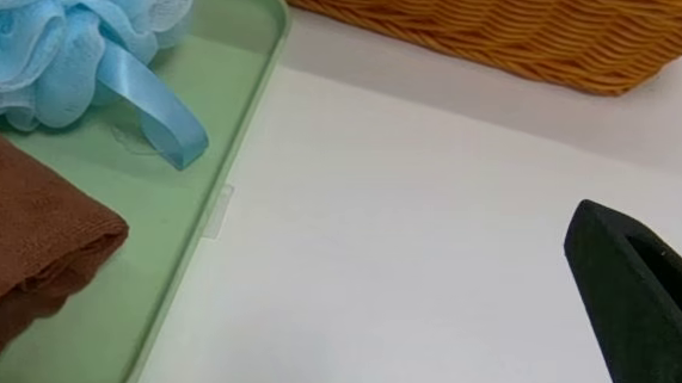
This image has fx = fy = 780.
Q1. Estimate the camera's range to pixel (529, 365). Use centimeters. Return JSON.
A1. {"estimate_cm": 31.7}

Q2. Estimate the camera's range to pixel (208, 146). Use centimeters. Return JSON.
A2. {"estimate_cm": 34.1}

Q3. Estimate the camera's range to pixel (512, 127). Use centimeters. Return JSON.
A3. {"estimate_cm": 40.0}

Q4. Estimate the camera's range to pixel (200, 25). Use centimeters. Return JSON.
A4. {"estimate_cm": 40.0}

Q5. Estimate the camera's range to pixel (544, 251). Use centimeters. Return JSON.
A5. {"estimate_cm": 35.5}

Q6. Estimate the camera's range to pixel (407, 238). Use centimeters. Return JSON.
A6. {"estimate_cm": 34.5}

